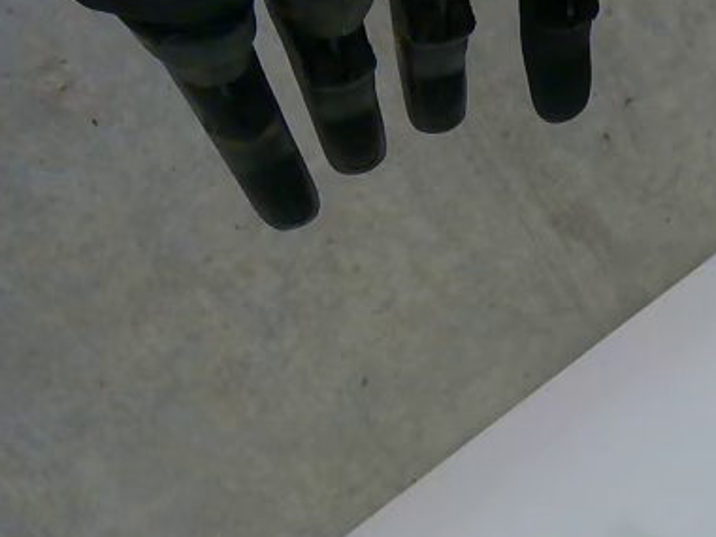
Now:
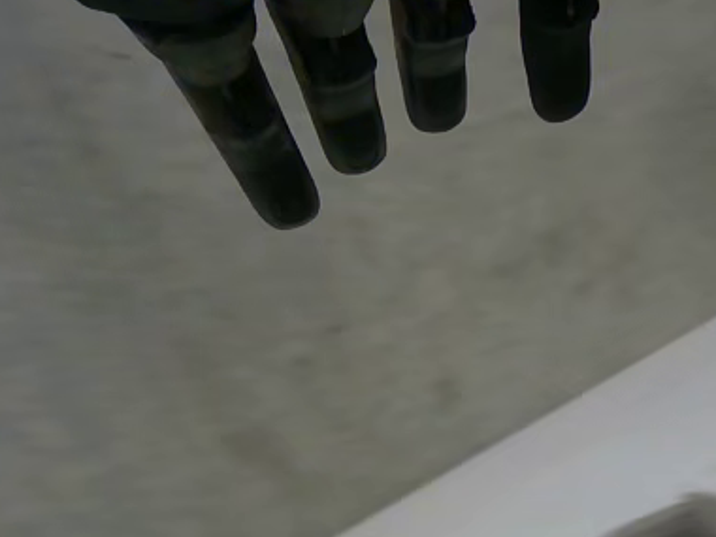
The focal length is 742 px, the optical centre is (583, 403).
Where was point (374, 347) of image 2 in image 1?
[666, 113]
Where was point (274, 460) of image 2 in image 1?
[594, 234]
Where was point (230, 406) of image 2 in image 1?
[551, 187]
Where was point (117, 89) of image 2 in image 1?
out of view
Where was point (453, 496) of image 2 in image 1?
out of view
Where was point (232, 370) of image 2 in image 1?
[548, 153]
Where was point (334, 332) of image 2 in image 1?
[629, 103]
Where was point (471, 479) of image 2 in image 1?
out of view
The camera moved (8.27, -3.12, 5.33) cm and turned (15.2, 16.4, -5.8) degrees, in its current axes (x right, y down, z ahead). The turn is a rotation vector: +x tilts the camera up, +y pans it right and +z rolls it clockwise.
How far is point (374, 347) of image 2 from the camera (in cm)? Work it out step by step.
Match in image 1: (666, 113)
Lens distortion: small
Corrected for the turn = (666, 113) rotated by (-15.2, -16.4, 5.8) degrees = (470, 322)
Disparity in x = 470 - 374 = 96 px
Pixels from centre = 470 - 583 = -113 px
Depth = (focal length · move right - pixels from centre · move ahead) / disparity = (742 · 8.27 - (-113) · 5.33) / 96 = (6136.34 - (-602.29)) / 96 = 6738.63 / 96 = 70.2 cm
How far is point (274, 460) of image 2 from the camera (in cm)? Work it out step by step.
Match in image 1: (594, 234)
Lens distortion: small
Corrected for the turn = (594, 234) rotated by (-15.2, -16.4, 5.8) degrees = (386, 423)
Disparity in x = 386 - 274 = 112 px
Pixels from centre = 386 - 583 = -197 px
Depth = (focal length · move right - pixels from centre · move ahead) / disparity = (742 · 8.27 - (-197) · 5.33) / 112 = (6136.34 - (-1050.01)) / 112 = 7186.35 / 112 = 64.2 cm
